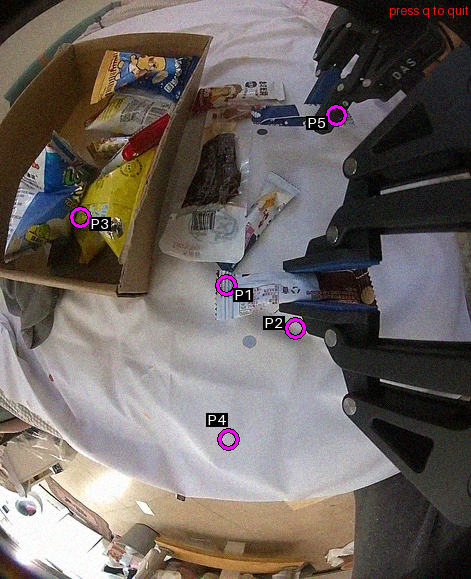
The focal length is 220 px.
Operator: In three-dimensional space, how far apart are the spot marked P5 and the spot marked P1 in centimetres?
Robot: Approximately 14.8 cm.
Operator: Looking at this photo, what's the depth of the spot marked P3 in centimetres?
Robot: Approximately 13.2 cm.
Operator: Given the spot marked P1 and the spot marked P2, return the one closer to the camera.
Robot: The spot marked P1.
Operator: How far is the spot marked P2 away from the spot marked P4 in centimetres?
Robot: Approximately 11.1 cm.
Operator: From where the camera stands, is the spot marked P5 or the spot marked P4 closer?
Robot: The spot marked P5.
